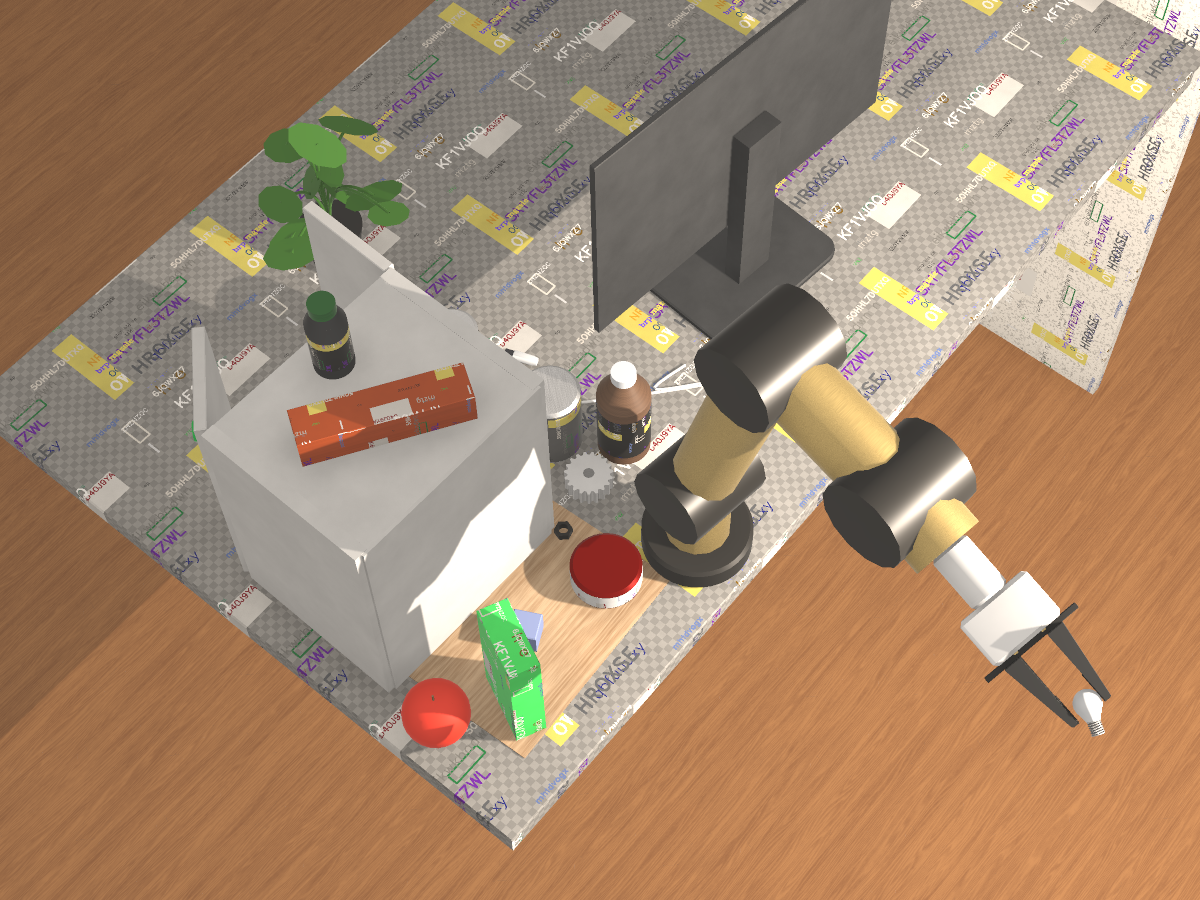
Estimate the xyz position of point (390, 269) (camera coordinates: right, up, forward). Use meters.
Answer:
(-0.228, 0.197, 2.199)

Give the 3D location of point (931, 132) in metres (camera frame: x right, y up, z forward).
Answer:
(0.444, 0.425, 2.701)

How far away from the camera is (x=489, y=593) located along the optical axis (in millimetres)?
2350

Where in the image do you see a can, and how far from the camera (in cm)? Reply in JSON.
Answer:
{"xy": [606, 570], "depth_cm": 232.9}

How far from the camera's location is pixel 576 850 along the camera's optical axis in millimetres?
3086

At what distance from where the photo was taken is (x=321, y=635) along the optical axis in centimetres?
232.7

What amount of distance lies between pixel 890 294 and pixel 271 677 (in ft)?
4.120

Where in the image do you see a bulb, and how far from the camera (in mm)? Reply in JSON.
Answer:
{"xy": [1089, 709], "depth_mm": 1888}

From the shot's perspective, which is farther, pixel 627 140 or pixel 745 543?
pixel 745 543

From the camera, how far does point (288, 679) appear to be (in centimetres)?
323.9

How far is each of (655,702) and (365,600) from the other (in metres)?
1.190

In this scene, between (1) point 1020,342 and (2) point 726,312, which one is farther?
(1) point 1020,342

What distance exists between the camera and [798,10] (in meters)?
2.265

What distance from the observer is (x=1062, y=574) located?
331.6cm

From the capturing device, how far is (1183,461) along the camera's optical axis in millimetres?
3422

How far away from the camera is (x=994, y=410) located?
3.480 meters

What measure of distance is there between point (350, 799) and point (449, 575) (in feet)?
3.348

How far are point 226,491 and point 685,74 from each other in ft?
3.147

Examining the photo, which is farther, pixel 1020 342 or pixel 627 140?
pixel 1020 342
